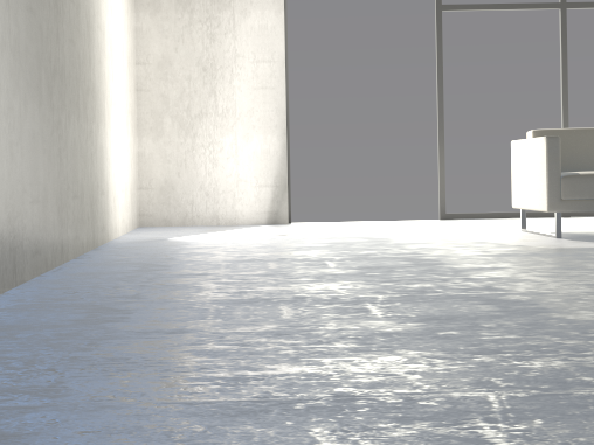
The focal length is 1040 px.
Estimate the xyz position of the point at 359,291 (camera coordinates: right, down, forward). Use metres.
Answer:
(0.21, 0.23, 3.53)

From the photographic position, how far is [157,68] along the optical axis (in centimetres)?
822

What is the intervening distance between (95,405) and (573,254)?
138 inches

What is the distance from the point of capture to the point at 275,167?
8.31 m

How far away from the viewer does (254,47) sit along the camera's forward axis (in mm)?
8249

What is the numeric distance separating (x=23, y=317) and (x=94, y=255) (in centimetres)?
238

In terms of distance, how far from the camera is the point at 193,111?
8247 millimetres

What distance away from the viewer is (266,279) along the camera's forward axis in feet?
13.0

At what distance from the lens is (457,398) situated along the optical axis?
1849 mm

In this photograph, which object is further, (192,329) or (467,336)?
(192,329)

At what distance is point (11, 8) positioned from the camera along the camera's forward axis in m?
3.81

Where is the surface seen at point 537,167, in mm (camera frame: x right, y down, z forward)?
(1424, -328, 6197)

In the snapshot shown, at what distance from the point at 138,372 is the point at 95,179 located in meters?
3.90

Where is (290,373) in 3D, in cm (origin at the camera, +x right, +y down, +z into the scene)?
(-1, 30, 211)

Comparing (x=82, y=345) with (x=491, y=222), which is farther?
(x=491, y=222)

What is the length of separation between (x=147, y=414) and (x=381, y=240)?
4.48 meters

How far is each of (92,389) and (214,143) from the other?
251 inches

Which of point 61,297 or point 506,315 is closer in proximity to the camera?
point 506,315

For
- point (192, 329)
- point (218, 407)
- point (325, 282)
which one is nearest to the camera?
point (218, 407)

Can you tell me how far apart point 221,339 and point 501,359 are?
2.28 feet

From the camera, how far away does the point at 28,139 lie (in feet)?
13.4

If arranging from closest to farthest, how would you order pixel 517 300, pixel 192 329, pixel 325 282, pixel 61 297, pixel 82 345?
1. pixel 82 345
2. pixel 192 329
3. pixel 517 300
4. pixel 61 297
5. pixel 325 282

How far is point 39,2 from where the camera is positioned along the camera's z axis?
4.34 meters
